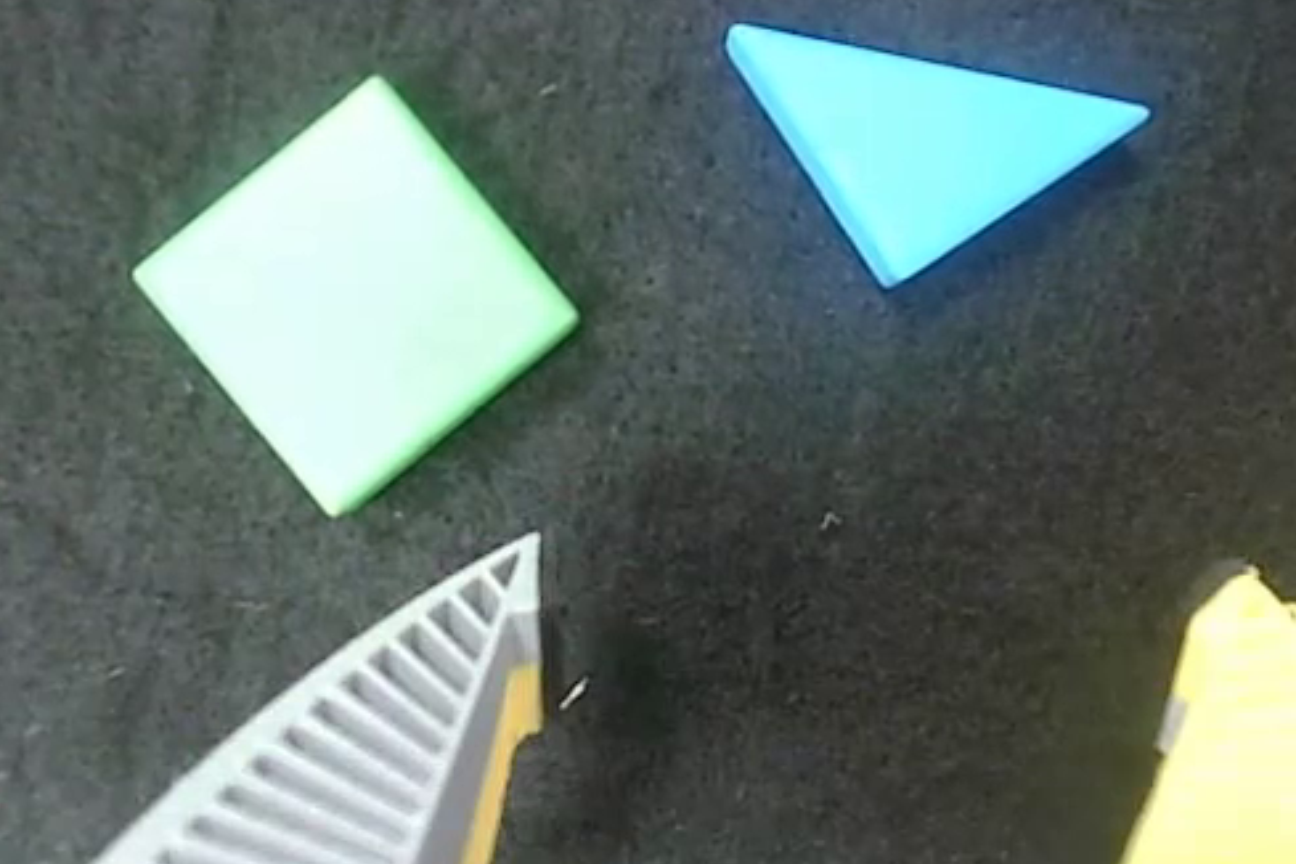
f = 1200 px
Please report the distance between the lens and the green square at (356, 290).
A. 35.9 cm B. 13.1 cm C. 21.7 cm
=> B
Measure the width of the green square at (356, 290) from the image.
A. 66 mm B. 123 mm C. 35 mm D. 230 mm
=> C
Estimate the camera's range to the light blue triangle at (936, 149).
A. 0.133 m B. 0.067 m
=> A
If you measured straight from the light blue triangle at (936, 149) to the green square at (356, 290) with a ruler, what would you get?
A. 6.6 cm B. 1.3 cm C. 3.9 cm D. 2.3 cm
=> A
